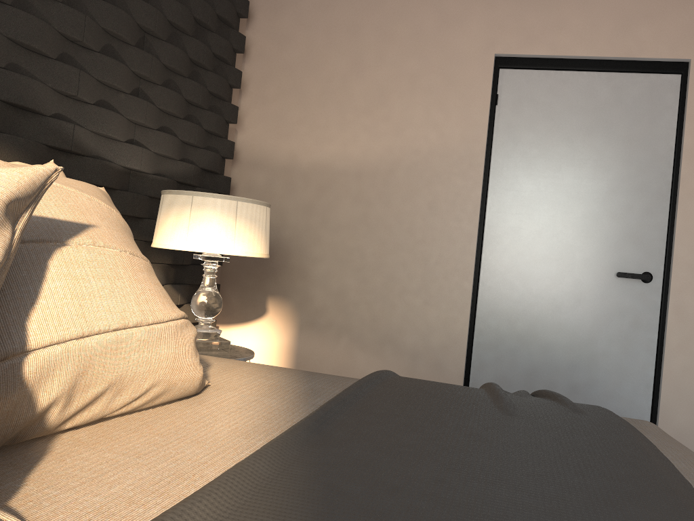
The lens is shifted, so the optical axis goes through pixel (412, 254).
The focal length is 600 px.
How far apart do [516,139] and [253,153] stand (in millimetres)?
1517

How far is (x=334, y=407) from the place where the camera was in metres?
1.04

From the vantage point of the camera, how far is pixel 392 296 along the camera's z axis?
130 inches

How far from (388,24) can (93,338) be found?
2.91m

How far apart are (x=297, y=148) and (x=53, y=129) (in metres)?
1.49

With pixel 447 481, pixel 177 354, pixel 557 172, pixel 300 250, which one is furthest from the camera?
pixel 300 250

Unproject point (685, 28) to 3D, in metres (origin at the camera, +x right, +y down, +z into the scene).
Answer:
(1.40, -1.15, 3.05)

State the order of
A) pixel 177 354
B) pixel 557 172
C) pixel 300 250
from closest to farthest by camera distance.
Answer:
pixel 177 354 → pixel 557 172 → pixel 300 250

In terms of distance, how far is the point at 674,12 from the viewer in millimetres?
3065

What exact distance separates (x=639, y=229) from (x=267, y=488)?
2806 mm

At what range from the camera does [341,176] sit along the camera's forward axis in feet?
11.1

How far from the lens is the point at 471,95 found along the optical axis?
325 centimetres

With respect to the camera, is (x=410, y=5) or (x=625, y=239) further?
(x=410, y=5)

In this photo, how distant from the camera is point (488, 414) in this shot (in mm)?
1156

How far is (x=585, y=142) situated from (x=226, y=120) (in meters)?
1.95

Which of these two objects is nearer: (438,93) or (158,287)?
(158,287)

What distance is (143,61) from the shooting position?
2.51 metres

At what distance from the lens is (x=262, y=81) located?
3.49 m

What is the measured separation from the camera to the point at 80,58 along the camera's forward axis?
7.24 feet

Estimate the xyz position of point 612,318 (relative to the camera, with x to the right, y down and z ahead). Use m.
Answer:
(1.04, 0.33, 3.12)

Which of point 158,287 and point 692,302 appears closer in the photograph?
point 158,287

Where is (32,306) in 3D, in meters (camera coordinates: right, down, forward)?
(-0.50, 0.07, 0.78)

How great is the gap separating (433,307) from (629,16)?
184cm
